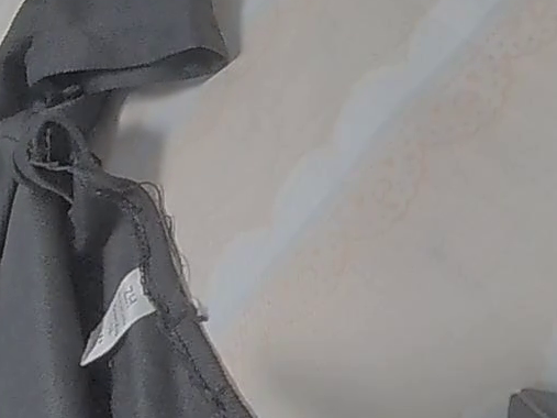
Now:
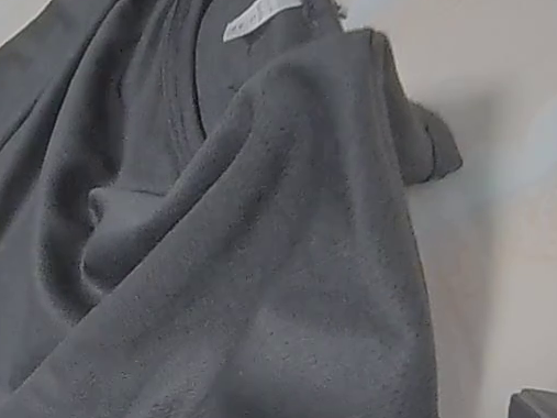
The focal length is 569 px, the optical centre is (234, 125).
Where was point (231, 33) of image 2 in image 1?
[92, 345]
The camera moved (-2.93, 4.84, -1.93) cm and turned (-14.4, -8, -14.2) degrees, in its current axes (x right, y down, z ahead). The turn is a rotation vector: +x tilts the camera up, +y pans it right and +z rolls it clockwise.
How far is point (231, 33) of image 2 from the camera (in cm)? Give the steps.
In image 1: (92, 345)
Lens distortion: too large to triangulate
Depth ~ 20.8 cm
